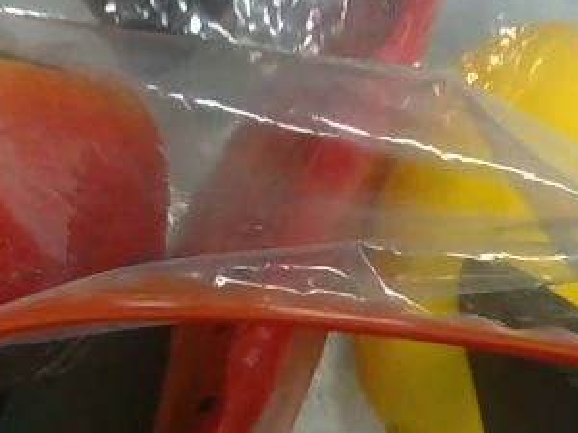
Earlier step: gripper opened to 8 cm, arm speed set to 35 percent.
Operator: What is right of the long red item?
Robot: A yellow item
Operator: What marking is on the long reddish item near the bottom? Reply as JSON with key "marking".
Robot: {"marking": "dark spots"}
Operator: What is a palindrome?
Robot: A palindrome is a word or phrase that reads the same forwards and backwards.
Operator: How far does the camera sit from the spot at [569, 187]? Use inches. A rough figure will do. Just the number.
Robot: 7
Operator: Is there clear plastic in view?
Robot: Yes, clear, shiny plastic covers much of the view.
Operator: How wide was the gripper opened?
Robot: 8 cm
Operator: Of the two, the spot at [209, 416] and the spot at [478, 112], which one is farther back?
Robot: spot at [478, 112]
